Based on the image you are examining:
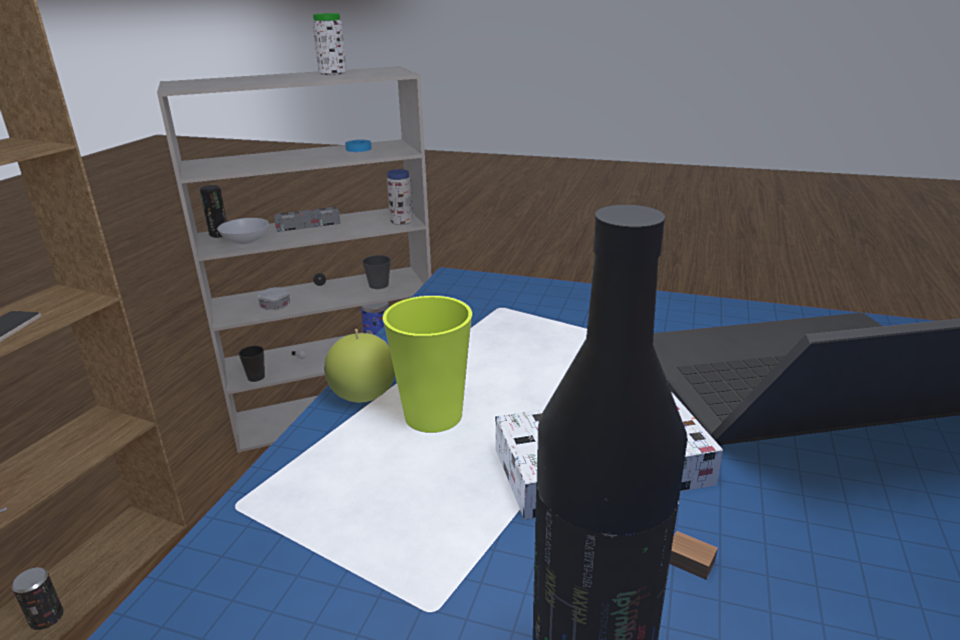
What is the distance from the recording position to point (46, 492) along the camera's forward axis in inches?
53.79

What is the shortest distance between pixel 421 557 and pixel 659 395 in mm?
277

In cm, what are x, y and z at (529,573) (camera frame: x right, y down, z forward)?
(3.7, 18.8, 50.4)

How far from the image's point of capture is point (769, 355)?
75.6 cm

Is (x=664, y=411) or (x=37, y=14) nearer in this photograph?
(x=664, y=411)

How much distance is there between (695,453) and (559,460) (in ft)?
0.901

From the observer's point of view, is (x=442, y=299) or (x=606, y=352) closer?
(x=606, y=352)

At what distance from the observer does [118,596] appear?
5.036 ft

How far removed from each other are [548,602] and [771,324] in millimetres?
563

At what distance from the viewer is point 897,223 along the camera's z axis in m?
3.651

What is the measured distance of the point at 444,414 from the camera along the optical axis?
0.650 metres

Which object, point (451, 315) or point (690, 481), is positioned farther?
point (451, 315)

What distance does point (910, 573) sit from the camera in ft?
1.632

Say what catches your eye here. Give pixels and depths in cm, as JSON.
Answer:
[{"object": "laptop", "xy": [812, 375], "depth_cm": 52.2}, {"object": "cup", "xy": [430, 359], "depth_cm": 61.1}]

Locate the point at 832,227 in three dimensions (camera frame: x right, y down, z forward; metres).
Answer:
(1.874, -0.492, 3.613)

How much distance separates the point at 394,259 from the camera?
3320 millimetres

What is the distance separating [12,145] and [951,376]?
4.973ft

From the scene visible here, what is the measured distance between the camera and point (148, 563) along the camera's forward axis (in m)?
1.620
